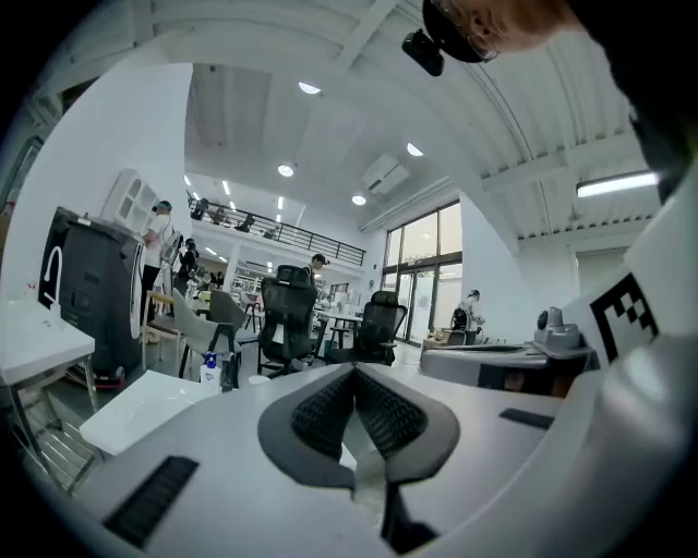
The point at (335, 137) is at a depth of 3.80 m.
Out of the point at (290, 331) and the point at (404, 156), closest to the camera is the point at (290, 331).
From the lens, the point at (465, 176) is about 1.33 m away.
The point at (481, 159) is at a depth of 1.19 m.
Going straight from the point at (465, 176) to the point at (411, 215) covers 4.11 m.
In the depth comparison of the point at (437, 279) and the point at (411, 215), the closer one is the point at (437, 279).
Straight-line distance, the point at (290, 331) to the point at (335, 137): 5.13 m.
